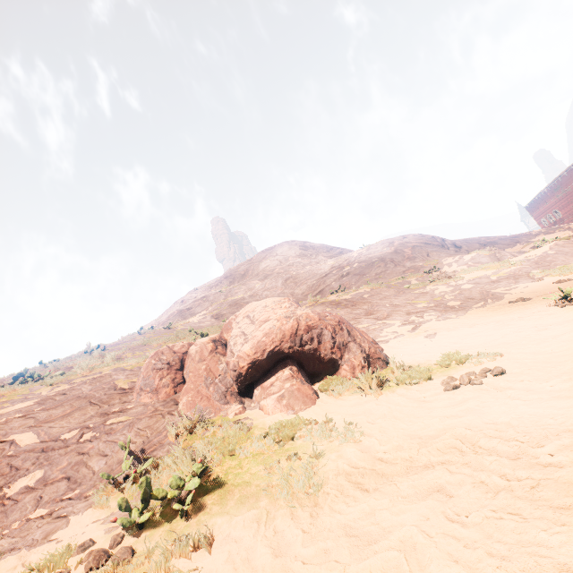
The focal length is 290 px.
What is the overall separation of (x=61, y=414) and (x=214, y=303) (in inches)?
958

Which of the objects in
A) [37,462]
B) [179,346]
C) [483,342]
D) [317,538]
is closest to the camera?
[317,538]

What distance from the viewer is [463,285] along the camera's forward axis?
44.3ft

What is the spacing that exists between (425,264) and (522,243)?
52.1 feet

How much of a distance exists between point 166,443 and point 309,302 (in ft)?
32.4

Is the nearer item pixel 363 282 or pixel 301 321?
pixel 301 321

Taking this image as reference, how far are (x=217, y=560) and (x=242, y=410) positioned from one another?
3.04 meters

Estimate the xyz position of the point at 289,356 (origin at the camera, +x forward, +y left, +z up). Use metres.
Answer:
(6.00, -0.07, -1.47)

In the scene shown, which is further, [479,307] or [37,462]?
[479,307]

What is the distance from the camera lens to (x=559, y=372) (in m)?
3.43

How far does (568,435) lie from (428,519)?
53.1 inches

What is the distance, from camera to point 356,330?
21.2 feet

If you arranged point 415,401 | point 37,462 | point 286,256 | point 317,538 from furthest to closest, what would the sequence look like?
1. point 286,256
2. point 37,462
3. point 415,401
4. point 317,538

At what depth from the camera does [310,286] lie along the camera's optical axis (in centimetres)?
2653

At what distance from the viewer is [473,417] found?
10.3 ft

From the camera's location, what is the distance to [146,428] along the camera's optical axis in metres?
5.32

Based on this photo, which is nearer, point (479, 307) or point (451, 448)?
point (451, 448)

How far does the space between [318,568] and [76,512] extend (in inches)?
139

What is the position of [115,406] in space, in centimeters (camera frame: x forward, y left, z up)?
(622, 370, -261)

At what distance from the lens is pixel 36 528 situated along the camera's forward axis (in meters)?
3.57

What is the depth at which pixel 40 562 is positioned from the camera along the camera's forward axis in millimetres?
2848

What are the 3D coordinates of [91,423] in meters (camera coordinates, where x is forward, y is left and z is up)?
(5.62, 3.82, -2.69)

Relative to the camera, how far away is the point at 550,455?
212cm
